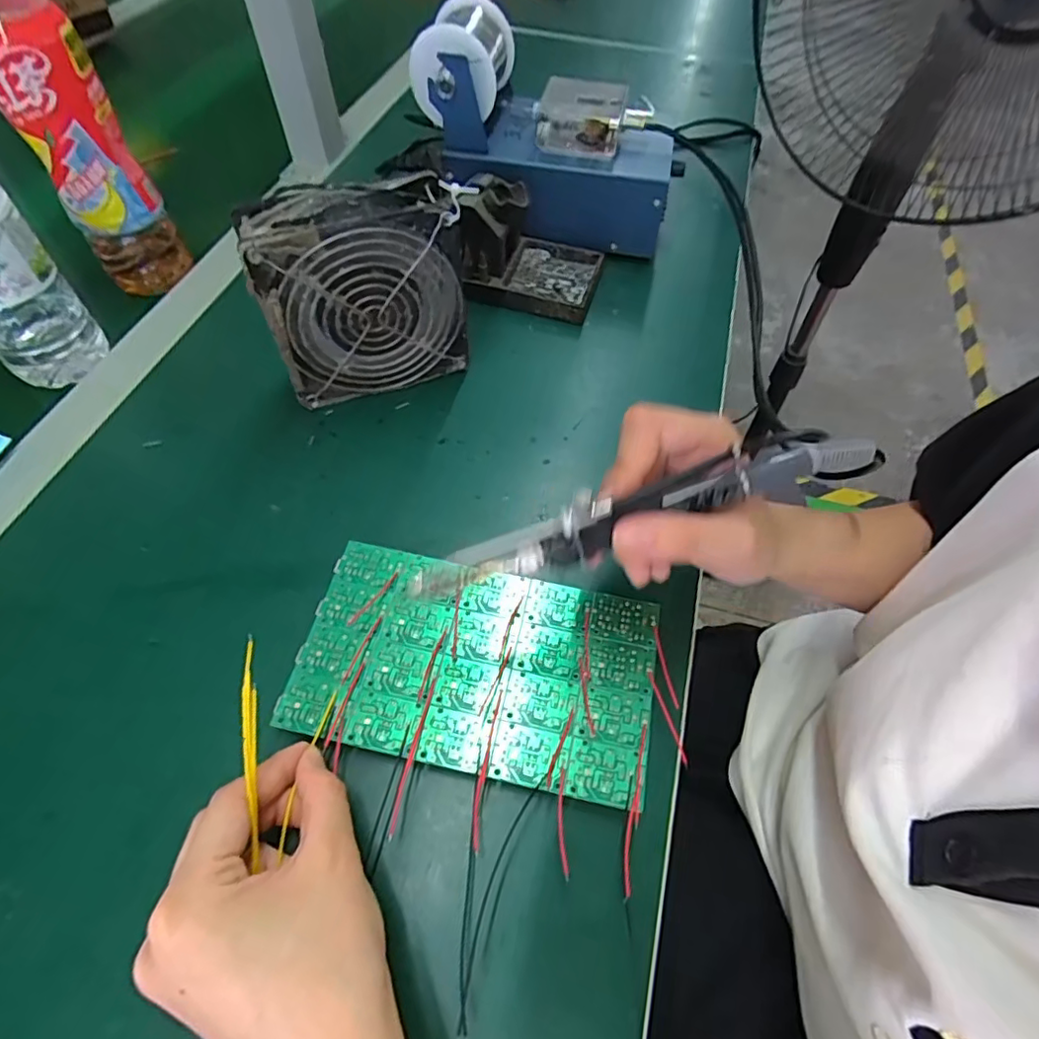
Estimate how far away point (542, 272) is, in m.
0.409
